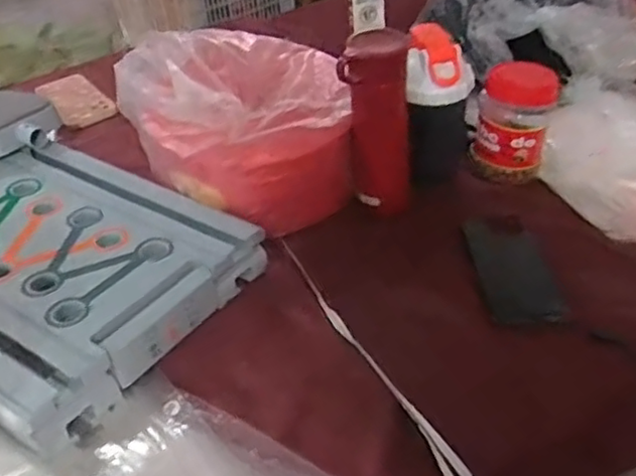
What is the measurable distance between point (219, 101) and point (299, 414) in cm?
34.7

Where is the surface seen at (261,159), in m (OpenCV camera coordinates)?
(-0.073, -0.102, 0.852)

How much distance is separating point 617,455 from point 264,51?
0.665 metres

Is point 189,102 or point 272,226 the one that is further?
point 272,226

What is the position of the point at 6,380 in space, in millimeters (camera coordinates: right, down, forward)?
(-264, 122, 571)

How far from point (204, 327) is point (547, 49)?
748mm

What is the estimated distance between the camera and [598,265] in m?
0.758

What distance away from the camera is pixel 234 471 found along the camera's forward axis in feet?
1.820

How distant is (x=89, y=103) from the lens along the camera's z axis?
1.136 m

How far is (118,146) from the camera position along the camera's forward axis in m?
1.052

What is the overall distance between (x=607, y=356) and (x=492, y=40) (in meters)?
0.591

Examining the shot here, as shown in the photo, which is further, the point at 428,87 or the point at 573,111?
the point at 573,111

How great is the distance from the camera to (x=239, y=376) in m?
0.685

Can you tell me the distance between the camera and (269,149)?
2.737 feet

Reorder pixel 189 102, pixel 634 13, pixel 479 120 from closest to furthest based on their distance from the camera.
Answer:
pixel 189 102 < pixel 479 120 < pixel 634 13

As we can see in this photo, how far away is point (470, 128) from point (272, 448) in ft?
1.707

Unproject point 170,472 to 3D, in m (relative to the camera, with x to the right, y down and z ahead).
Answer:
(-0.122, 0.196, 0.553)

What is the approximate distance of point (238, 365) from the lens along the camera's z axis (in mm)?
694

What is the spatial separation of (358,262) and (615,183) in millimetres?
366

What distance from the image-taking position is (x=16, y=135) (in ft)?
2.889

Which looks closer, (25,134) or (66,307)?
(66,307)

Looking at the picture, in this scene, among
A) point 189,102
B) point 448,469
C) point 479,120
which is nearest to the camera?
point 448,469

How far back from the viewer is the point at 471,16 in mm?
1103
